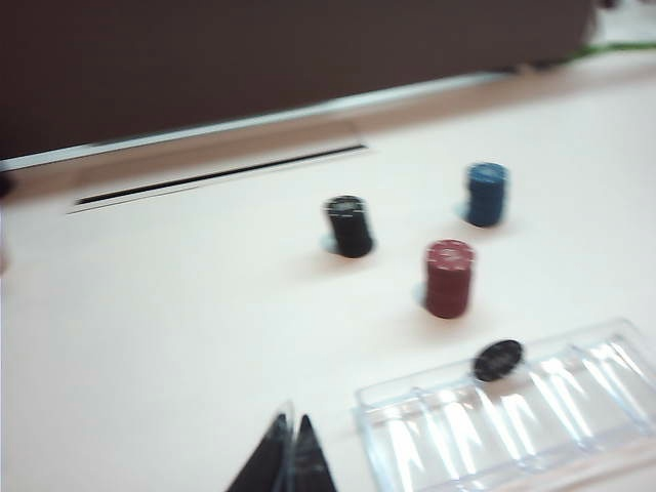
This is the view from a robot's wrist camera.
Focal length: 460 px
Is point (549,457) less than 20 centimetres out from the lens?
(A) Yes
(B) No
Answer:
B
Point (220,429) closer than point (98,196)?
(A) No
(B) Yes
Answer:
B
I need to know which of point (223,52) and point (308,221) is farther from the camera.
(A) point (308,221)
(B) point (223,52)
Answer:
B
Straight-line distance, point (220,429) to point (501,89)?
(A) 141 centimetres
(B) 66 centimetres
Answer:
B
